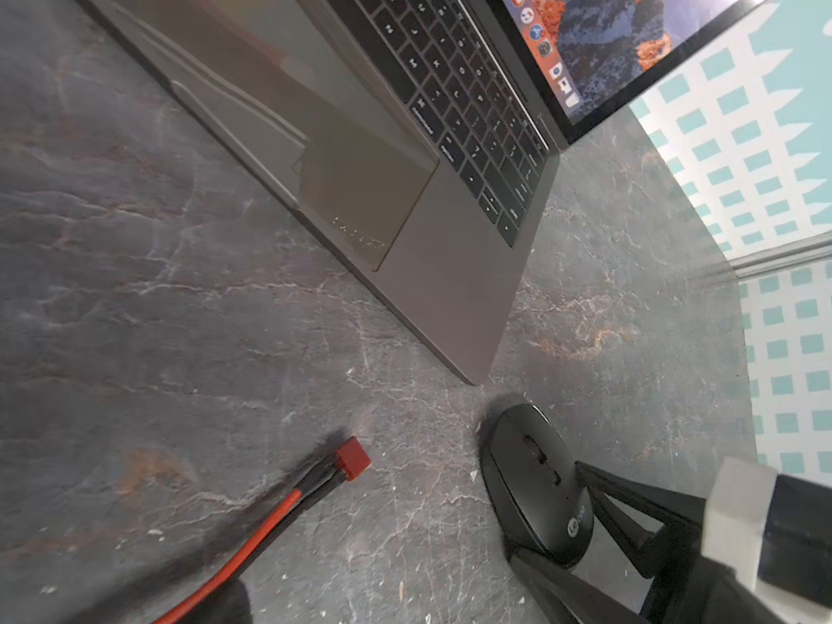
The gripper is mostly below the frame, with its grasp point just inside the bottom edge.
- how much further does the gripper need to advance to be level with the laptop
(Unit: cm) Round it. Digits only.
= 22
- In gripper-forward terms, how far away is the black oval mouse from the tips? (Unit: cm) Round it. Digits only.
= 13
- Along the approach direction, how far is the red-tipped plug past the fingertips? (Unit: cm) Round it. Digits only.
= 8
